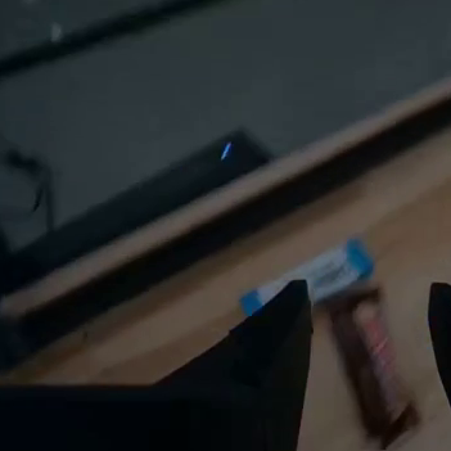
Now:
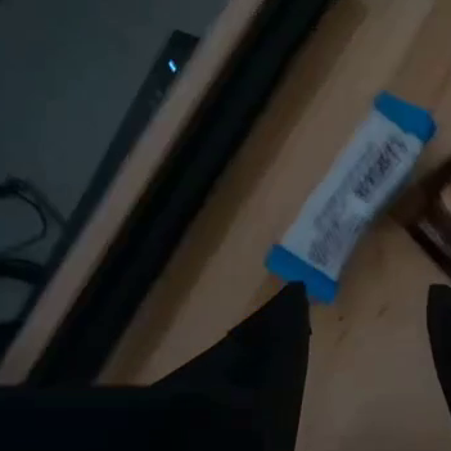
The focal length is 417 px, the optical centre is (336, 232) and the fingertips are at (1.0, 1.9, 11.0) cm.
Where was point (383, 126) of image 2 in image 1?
[344, 256]
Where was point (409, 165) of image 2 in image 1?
[347, 283]
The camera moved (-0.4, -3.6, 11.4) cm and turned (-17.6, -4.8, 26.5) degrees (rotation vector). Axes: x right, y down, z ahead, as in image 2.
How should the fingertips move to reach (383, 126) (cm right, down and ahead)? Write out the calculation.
Match in image 1: (344, 256)
Lens distortion: small
With the camera's turn undone = (344, 256) rotated by (17.6, 4.8, -26.5) degrees = (359, 115)
Parallax in x = 359 - 383 = -24 px
Pixels from centre = 359 - 336 = 23 px
Depth = (focal length × move right - pixels from centre × move ahead) / parallax = (417 × (-0.4) - 23 × 11.4) / (-24) = (-166.8 - 262.2) / (-24) = -429 / (-24) = 17.9 cm
Right of the camera = (x - centre x) × depth / focal length = (383 - 336) × 17.9 / 417 = 2.0 cm
Down from the camera = (y - centre y) × depth / focal length = (126 - 232) × 17.9 / 417 = -4.6 cm
Offset = (right, down, depth) - fingertips = (2.0, -4.6, 17.9) - (1.0, 1.9, 11.0) = (1.0, -6.5, 6.9) cm
Between the fingers? no
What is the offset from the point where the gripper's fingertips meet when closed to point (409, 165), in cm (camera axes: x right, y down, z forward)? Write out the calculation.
Match in image 1: (347, 283)
Lens distortion: small
With the camera's turn undone = (347, 283) rotated by (17.6, 4.8, -26.5) degrees = (374, 139)
Parallax in x = 374 - 409 = -35 px
Pixels from centre = 374 - 336 = 38 px
Depth = (focal length × move right - pixels from centre × move ahead) / parallax = (417 × (-0.4) - 38 × 11.4) / (-35) = (-166.8 - 433.2) / (-35) = -600 / (-35) = 17.1 cm
Right of the camera = (x - centre x) × depth / focal length = (409 - 336) × 17.1 / 417 = 3.0 cm
Down from the camera = (y - centre y) × depth / focal length = (165 - 232) × 17.1 / 417 = -2.7 cm
Offset = (right, down, depth) - fingertips = (3.0, -2.7, 17.1) - (1.0, 1.9, 11.0) = (2.0, -4.6, 6.1) cm
Between the fingers? no
